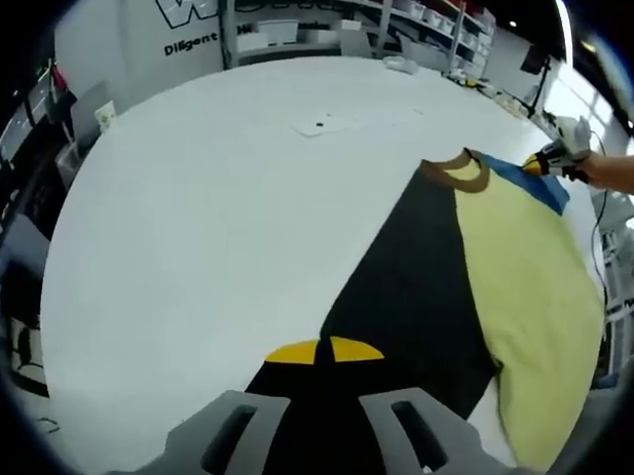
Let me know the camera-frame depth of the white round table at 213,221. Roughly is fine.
17 centimeters.
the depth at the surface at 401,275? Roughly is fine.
14 centimeters.
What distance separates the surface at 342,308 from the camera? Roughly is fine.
13 centimeters.
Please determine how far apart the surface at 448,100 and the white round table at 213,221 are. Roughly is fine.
67 centimeters.
